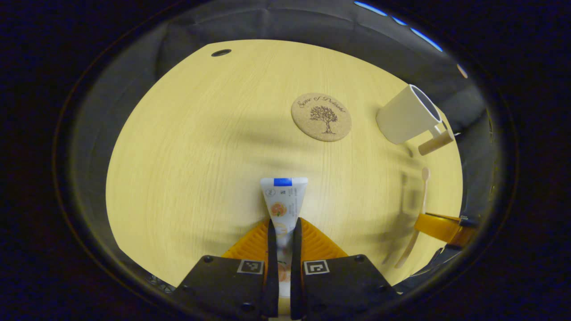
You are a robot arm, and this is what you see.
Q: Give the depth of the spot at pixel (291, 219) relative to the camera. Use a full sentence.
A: Seen from the camera, the spot at pixel (291, 219) lies at a depth of 4.5 inches.
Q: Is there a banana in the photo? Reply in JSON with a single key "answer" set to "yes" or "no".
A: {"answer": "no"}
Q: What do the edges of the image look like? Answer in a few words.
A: Dark, with a rounded vignette
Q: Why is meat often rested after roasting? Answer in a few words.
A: To help it keep its juices
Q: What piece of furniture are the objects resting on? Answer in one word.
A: Table
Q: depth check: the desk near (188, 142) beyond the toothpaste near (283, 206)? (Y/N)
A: Y
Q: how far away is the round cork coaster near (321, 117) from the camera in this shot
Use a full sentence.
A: The round cork coaster near (321, 117) lies at roughly 8.2 inches from the camera.
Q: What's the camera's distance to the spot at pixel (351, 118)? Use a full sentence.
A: The spot at pixel (351, 118) sits 8.8 inches from the camera.
